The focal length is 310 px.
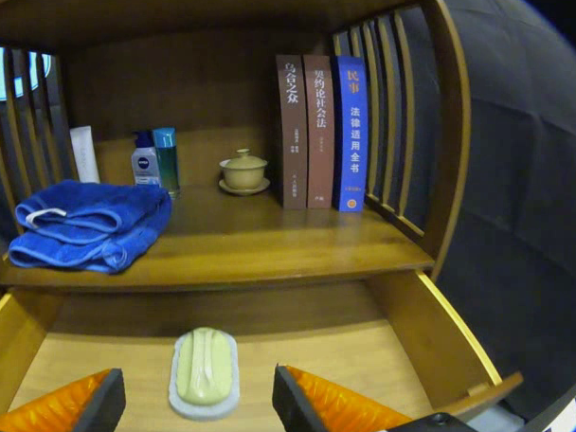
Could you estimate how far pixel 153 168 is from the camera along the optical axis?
505 mm

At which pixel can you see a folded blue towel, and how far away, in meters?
[90, 224], 0.302 meters

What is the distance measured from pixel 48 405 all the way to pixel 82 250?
0.838 ft

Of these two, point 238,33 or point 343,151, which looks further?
point 238,33

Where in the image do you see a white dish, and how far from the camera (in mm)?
(205,411), 231 mm

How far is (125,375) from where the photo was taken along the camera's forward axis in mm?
269

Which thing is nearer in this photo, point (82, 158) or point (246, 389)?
point (246, 389)

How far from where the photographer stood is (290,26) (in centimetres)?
48.8

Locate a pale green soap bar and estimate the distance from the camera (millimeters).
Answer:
(205, 366), 258 millimeters

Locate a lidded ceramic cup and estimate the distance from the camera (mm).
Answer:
[243,171], 506 mm

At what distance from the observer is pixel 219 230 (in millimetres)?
398

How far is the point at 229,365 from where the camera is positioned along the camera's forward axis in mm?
271

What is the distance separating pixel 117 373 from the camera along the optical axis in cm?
10.5

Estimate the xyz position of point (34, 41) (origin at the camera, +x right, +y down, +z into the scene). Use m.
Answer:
(-0.352, -0.346, 0.286)

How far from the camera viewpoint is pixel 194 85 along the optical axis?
0.515 metres

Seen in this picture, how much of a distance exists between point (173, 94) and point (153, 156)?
0.490 feet

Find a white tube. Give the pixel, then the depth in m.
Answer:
(84, 153), 0.444 m

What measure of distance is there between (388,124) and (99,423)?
46.4cm

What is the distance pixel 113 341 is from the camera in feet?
1.028

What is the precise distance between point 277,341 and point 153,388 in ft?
0.530

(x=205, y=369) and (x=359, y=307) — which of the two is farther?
(x=359, y=307)

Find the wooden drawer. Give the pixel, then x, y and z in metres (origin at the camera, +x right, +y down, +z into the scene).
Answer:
(443, 327), at (0.175, 0.122, 0.279)

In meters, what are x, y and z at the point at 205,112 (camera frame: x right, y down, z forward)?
(-0.142, -0.227, 0.541)
